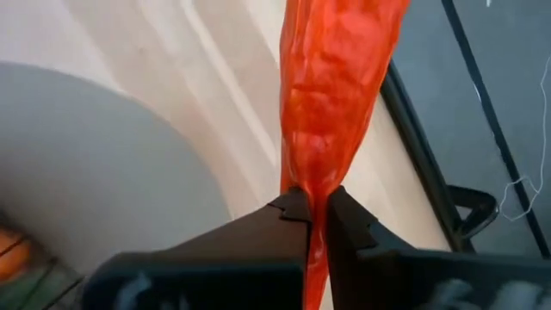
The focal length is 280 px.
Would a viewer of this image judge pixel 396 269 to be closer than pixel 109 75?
Yes

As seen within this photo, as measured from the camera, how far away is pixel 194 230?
27.0cm

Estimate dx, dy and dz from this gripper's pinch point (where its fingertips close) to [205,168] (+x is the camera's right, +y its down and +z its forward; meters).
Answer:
(-0.078, -0.004, 0.161)

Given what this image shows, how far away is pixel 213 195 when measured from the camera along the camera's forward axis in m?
0.275

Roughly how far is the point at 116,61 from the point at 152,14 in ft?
0.175

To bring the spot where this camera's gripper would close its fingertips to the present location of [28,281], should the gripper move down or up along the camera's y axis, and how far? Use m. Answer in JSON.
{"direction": "down", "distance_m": 0.082}

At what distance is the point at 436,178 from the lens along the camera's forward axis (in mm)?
356

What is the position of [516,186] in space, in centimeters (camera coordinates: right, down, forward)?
(144.4, 19.6, 163.8)

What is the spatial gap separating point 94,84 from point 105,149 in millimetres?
55

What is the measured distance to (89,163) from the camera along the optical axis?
9.26 inches

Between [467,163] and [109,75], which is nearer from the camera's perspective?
[109,75]

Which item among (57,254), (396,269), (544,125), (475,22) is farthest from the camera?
(544,125)

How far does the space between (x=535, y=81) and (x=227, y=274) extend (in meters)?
2.246

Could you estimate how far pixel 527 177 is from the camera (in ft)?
5.443

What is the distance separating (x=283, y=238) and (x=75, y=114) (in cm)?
24.1

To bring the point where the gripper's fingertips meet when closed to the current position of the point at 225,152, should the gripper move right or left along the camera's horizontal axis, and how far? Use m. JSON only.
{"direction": "left", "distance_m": 0.059}

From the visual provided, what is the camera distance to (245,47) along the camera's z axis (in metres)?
0.275

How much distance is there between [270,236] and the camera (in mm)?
63

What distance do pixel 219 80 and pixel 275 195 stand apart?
0.430 ft

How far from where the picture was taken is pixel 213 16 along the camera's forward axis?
0.262 metres

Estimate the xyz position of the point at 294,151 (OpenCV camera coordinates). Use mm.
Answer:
(7, -1, 93)

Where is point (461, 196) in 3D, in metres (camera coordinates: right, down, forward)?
(0.253, 0.058, 0.371)

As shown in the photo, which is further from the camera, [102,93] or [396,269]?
[102,93]

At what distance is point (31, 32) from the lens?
0.714ft

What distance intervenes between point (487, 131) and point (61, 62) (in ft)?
6.166

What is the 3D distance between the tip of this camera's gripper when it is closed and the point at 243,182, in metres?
0.180

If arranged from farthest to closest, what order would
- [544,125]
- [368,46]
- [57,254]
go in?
[544,125] → [57,254] → [368,46]
